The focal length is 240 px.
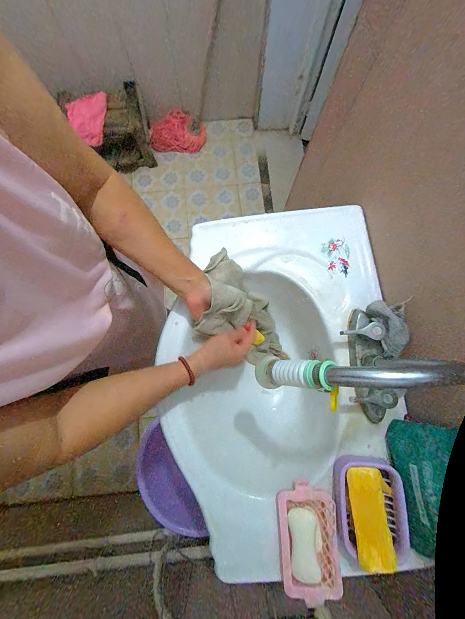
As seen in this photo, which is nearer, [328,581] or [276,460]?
[328,581]

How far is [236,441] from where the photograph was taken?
0.470 meters

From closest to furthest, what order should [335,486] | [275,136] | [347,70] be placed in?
[335,486]
[347,70]
[275,136]

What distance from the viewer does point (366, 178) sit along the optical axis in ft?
4.129

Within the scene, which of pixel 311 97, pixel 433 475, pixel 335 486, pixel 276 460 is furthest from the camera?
pixel 311 97

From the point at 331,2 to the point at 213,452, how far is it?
1.428m

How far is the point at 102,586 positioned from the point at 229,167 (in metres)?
1.708

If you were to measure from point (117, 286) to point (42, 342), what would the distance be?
0.185 meters

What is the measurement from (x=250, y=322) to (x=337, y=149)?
4.165 feet

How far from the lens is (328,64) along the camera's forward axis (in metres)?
0.992

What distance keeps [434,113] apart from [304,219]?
36.50 inches

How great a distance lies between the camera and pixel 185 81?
1.188 m

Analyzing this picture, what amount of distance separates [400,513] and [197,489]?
30.1 cm

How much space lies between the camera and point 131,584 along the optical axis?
0.587 meters

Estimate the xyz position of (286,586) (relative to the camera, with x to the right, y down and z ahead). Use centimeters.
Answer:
(7.6, 38.7, 33.8)

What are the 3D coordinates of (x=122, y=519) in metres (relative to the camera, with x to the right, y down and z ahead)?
(-0.357, 0.681, 0.785)

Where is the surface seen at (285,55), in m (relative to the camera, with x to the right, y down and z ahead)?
(0.231, -1.105, 1.050)

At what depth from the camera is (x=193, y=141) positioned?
4.414 feet

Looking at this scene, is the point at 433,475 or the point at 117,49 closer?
the point at 433,475

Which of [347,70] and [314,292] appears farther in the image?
[347,70]

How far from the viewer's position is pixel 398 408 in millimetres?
397

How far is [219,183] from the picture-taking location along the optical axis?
137.2cm

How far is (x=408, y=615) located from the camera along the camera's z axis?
1.541 feet
